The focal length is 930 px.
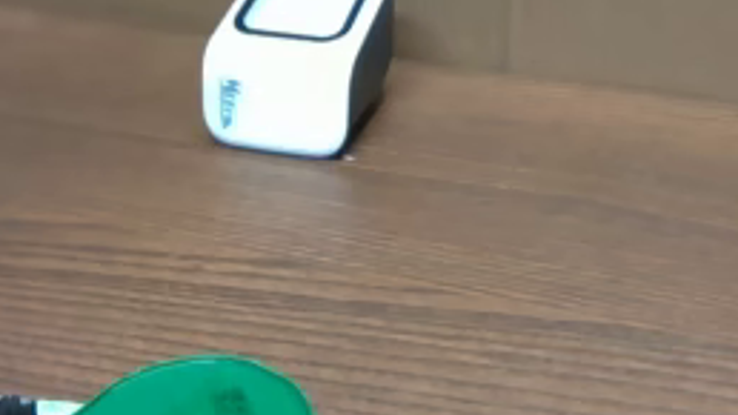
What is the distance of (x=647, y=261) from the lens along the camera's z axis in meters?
0.441

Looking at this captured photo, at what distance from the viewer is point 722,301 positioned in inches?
16.21

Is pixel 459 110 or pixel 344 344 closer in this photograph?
pixel 344 344

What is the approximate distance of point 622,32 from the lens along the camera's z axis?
1.944ft

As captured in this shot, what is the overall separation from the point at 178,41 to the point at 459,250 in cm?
34.0

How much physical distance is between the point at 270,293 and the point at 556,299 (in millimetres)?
129

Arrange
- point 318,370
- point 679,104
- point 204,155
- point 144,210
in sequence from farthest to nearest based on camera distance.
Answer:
point 679,104 → point 204,155 → point 144,210 → point 318,370

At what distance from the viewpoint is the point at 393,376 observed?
0.383 metres

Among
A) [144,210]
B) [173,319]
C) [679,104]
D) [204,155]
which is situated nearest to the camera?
[173,319]

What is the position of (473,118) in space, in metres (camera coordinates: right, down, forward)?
(0.067, -0.056, 0.580)

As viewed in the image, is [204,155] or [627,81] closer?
[204,155]

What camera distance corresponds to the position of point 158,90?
2.072 feet

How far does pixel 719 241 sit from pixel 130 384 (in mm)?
306

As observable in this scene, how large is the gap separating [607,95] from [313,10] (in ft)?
0.674

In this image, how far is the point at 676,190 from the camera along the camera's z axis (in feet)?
1.634

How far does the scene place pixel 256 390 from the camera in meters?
0.257

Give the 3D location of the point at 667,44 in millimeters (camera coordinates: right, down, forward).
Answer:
(196, -106, 584)

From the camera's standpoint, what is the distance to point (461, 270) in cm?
44.3

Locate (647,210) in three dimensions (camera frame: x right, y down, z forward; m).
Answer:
(0.148, 0.002, 0.482)

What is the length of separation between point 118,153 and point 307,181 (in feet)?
0.386

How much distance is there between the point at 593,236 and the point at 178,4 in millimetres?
404

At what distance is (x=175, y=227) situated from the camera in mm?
483

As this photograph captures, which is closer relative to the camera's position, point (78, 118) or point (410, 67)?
point (78, 118)
